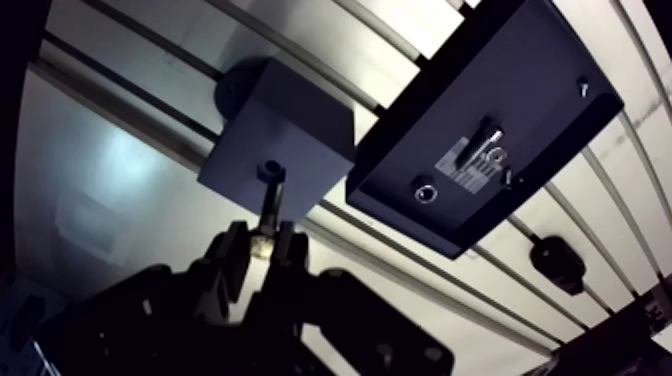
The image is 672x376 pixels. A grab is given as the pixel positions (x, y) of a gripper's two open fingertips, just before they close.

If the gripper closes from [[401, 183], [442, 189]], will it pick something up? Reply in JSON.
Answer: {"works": true}

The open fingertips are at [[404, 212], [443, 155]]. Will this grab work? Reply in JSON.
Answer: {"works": false, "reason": "blocked"}

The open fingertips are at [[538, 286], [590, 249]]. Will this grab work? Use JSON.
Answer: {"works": true}

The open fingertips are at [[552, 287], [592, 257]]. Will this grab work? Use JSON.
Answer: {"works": true}

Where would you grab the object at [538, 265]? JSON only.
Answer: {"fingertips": [[541, 281], [579, 251]]}

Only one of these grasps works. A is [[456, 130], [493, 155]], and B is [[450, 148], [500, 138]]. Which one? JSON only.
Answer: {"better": "A", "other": "slips"}

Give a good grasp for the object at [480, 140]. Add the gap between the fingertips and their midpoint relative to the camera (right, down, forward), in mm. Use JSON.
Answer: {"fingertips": [[460, 135], [488, 152]], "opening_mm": 31, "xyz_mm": [112, -42, 284]}

